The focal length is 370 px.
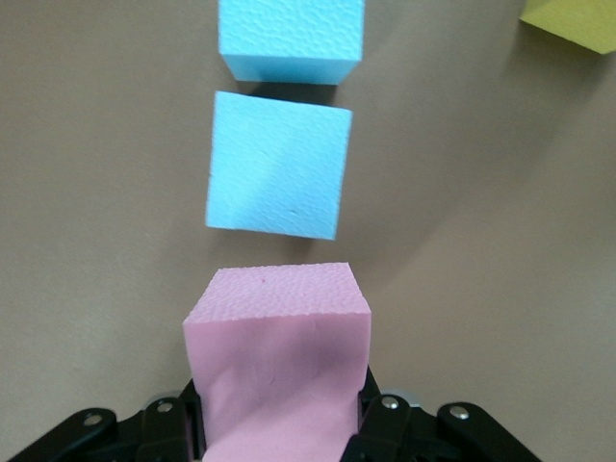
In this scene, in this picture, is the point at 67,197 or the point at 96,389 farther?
the point at 96,389

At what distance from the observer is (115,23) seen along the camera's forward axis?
20.0 cm

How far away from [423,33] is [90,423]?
9.31 inches

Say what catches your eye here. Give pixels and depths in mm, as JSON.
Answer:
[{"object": "pink foam cube", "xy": [279, 372], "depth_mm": 119}]

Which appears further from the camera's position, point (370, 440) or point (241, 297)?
point (241, 297)

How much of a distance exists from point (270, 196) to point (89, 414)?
10.2cm

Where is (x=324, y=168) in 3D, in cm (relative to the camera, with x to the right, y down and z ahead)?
(0.6, -2.8, 16.6)

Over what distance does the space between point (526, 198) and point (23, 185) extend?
0.306 metres

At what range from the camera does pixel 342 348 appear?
0.119 meters

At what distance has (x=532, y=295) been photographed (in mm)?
252

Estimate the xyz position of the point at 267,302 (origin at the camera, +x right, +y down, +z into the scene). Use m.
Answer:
(-0.015, 0.024, 0.126)

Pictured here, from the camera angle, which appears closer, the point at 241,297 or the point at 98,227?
the point at 241,297

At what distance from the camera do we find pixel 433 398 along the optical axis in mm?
264

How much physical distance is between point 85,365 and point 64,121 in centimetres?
15.1

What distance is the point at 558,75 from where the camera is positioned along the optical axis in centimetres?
22.1

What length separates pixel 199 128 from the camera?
215 millimetres

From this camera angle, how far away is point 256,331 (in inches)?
4.54

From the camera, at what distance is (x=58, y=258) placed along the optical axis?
0.224 meters
